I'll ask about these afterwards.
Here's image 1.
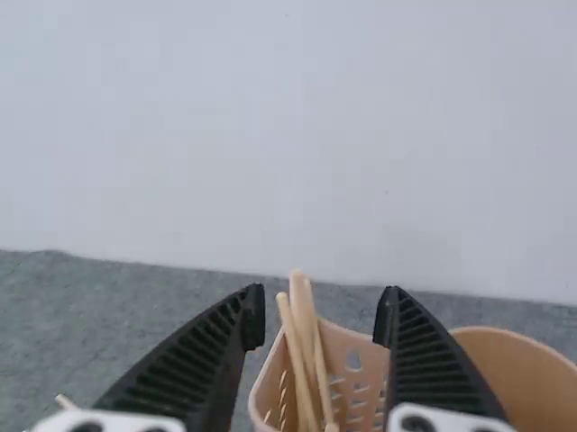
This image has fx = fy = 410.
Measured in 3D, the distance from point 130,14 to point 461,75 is 0.301 m.
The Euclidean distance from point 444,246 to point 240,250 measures 0.238 m.
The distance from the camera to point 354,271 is 0.487 m.
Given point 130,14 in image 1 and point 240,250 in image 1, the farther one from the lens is point 240,250 in image 1.
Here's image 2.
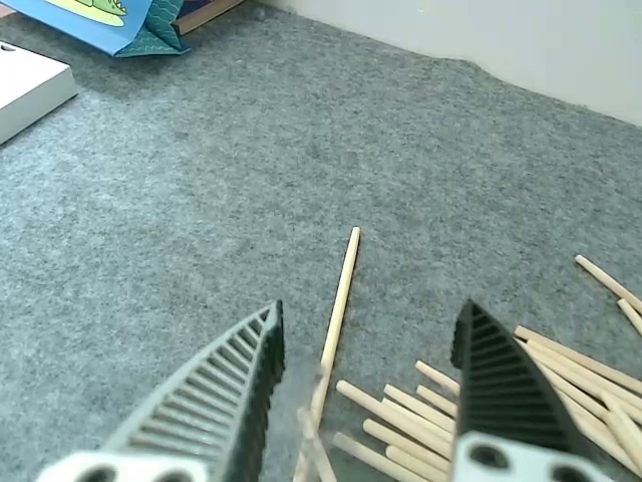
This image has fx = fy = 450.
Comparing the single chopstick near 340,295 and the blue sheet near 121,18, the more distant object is the blue sheet.
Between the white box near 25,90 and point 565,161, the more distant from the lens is point 565,161.
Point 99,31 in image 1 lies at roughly 0.373 m from the camera.
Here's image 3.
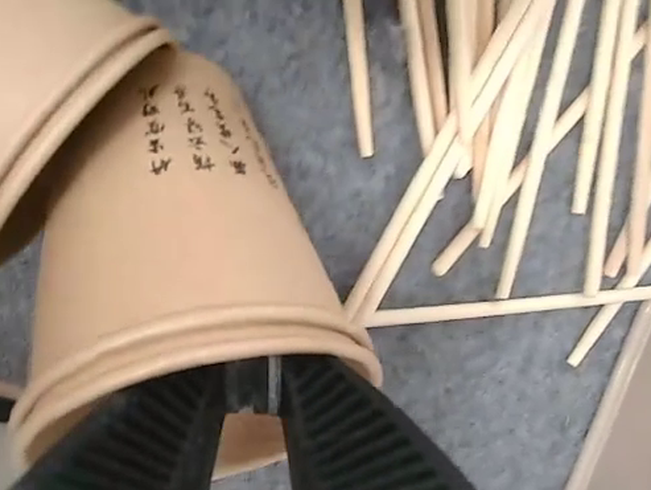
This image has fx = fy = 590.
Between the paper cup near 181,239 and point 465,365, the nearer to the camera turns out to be the paper cup near 181,239.
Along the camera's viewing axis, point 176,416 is 0.099 m out.
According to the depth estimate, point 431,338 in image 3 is 0.233 m from the camera.
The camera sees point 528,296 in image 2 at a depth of 0.255 m.
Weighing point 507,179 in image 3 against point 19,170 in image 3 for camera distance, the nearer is point 19,170 in image 3.
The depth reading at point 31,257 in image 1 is 0.465 m.
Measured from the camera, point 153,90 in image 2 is 0.345 m away.
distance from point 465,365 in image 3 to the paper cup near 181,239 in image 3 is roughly 0.160 m
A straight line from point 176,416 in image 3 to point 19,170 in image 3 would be 0.056 m long.
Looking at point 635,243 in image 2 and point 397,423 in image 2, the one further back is point 635,243 in image 2.
